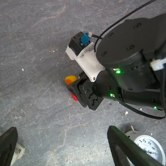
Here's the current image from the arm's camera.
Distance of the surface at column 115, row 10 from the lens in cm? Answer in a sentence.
The surface at column 115, row 10 has a depth from the camera of 44.8 cm.
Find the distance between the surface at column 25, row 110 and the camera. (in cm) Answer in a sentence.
Along the camera's viewing axis, the surface at column 25, row 110 is 26.9 cm out.
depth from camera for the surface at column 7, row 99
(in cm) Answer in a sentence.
The depth of the surface at column 7, row 99 is 26.3 cm.
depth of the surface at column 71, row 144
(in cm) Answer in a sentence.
The surface at column 71, row 144 appears at a camera distance of 28.3 cm.
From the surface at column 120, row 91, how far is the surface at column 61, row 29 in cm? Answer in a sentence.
The distance separating the surface at column 120, row 91 and the surface at column 61, row 29 is roughly 32.2 cm.
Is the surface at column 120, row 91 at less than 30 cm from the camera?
yes
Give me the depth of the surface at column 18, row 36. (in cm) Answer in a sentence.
In camera coordinates, the surface at column 18, row 36 has a depth of 31.8 cm.
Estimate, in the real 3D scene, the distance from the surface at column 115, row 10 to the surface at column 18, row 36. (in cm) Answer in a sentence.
A string stretched from the surface at column 115, row 10 to the surface at column 18, row 36 would measure 43.3 cm.
